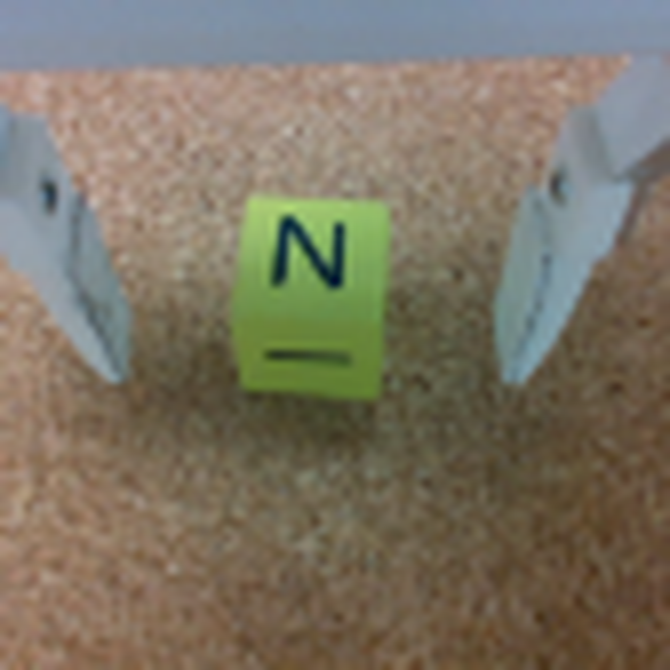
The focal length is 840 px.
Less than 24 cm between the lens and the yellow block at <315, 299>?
Yes

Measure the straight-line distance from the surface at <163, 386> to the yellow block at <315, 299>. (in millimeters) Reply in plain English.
Straight-line distance, the surface at <163, 386> to the yellow block at <315, 299>: 58 mm.

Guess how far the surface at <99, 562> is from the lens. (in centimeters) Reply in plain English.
Seen from the camera, the surface at <99, 562> lies at a depth of 18.6 cm.

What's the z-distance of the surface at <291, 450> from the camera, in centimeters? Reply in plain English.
Along the camera's viewing axis, the surface at <291, 450> is 20.1 cm out.

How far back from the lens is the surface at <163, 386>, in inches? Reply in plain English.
The surface at <163, 386> lies at roughly 8.3 in from the camera.

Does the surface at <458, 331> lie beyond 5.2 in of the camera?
Yes

